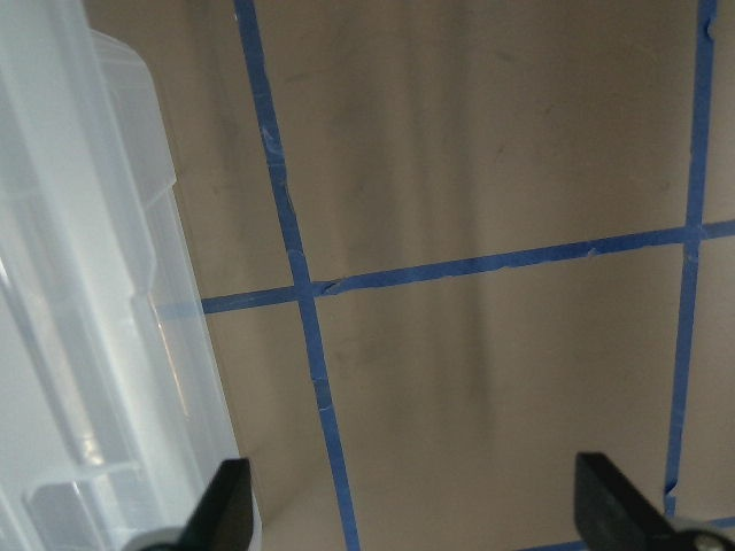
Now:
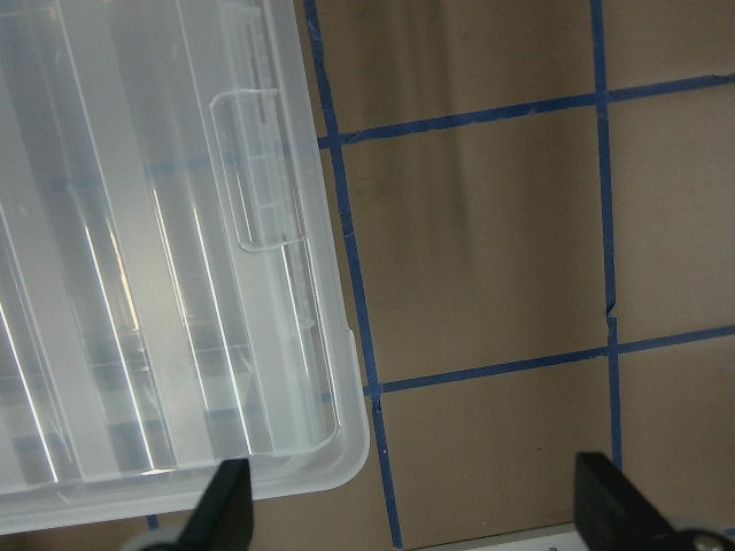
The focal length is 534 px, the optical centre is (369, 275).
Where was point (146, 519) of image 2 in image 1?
out of view
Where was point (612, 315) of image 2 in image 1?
[672, 494]
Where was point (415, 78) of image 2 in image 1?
[423, 207]
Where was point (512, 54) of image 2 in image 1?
[570, 174]
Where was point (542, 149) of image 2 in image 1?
[601, 301]
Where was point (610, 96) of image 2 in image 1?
[705, 232]
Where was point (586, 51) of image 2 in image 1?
[679, 169]
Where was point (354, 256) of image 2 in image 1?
[333, 433]
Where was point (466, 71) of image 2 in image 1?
[500, 198]
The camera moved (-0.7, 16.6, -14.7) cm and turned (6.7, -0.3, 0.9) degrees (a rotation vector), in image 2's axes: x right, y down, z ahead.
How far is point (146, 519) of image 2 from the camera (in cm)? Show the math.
Same point in image 1: out of view, so can't triangulate
Estimated depth ≈ 54.3 cm
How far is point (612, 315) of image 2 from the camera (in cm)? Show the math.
Same point in image 1: (672, 494)
Lens distortion: small
With the camera's turn undone = (672, 494) rotated by (-6.7, 0.3, -0.9) degrees = (697, 567)
Shift in y = 567 − 315 = 252 px
Pixels from centre = 567 − 275 = 292 px
Depth = (focal length × move down − pixels from centre × move ahead) ÷ shift = (534 × 16.6 − 292 × (-14.7)) ÷ 252 = (8864.4 − (-4292.4)) ÷ 252 = 13156.8 ÷ 252 = 52.2 cm
